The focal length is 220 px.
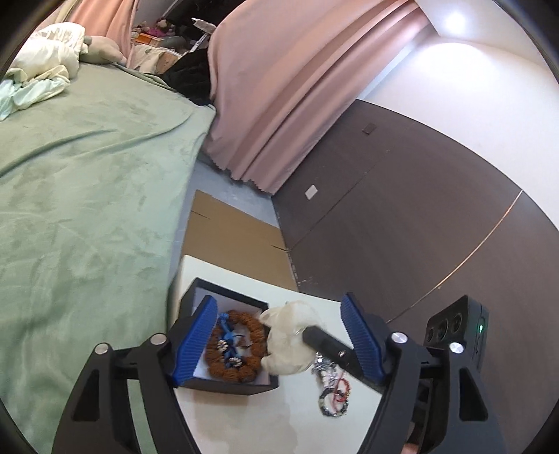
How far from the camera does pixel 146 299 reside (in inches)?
8.99

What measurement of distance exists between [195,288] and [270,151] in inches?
60.27

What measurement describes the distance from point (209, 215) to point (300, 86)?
109.8cm

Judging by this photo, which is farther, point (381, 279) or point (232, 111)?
point (232, 111)

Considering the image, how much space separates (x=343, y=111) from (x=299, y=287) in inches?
54.98

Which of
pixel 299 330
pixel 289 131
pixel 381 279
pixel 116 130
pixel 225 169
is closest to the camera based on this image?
pixel 299 330

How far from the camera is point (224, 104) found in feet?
4.084

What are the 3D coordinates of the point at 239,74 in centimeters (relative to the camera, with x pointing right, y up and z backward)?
(-27.0, 110.2, -111.4)

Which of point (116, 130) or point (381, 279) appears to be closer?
point (116, 130)

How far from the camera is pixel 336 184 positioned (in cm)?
131.6

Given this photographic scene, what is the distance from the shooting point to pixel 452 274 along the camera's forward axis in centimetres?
60.6

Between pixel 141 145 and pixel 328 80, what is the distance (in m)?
1.390

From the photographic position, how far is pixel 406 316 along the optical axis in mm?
703

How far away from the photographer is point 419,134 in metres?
0.893

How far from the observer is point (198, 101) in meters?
1.047

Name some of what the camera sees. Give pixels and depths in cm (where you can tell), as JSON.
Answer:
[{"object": "green blanket", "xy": [87, 209]}, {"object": "black box", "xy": [223, 380]}, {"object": "dark brown wall panel", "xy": [419, 209], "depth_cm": 81.2}]

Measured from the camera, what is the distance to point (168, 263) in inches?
11.59

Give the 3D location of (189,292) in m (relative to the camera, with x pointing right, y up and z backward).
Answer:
(-0.099, -0.059, -0.218)
